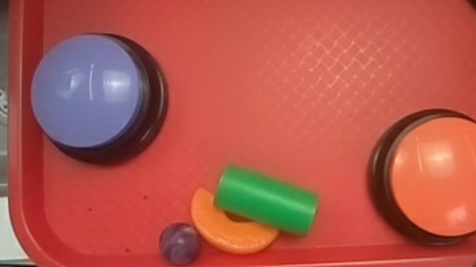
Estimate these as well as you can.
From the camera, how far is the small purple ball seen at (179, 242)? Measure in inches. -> ~11.4 inches
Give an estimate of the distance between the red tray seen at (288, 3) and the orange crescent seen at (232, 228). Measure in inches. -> ~6.5 inches
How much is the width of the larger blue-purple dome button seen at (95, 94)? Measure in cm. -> ~8.4 centimetres
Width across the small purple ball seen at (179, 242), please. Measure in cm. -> ~2.7 centimetres
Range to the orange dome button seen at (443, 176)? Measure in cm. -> ~27.6 centimetres
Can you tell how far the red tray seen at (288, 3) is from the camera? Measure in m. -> ~0.318 metres
